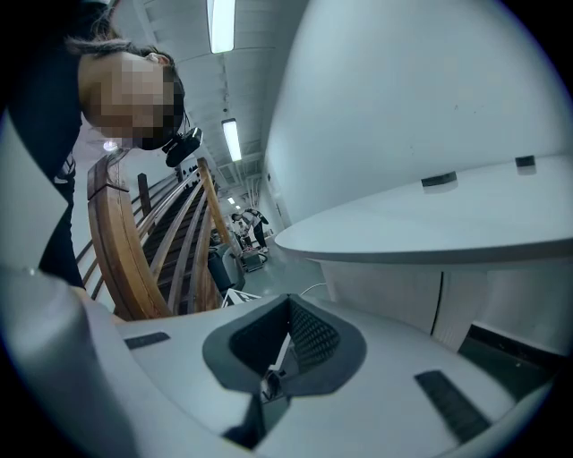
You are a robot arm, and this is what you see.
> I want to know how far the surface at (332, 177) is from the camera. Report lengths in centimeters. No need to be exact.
The camera is 105 cm from the surface at (332, 177).
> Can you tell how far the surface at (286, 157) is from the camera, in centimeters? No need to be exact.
It's 177 cm away.
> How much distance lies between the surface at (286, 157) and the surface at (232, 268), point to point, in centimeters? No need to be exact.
Looks like 172 cm.
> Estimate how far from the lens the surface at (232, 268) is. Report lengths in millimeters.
Its depth is about 1723 mm.
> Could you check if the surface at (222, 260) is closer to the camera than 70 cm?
nope
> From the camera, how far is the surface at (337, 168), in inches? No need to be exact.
Around 38 in.
